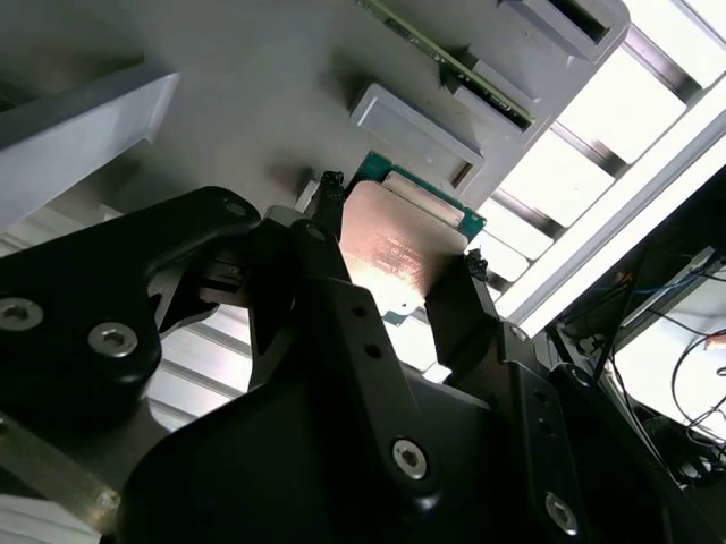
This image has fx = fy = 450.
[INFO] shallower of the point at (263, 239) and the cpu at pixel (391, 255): the point at (263, 239)
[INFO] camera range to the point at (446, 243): 145mm
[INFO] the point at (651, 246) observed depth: 1181mm
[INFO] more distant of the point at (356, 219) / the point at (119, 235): the point at (356, 219)
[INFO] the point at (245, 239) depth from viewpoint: 104mm
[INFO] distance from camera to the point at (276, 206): 123mm
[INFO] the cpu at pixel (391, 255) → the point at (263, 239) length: 53mm
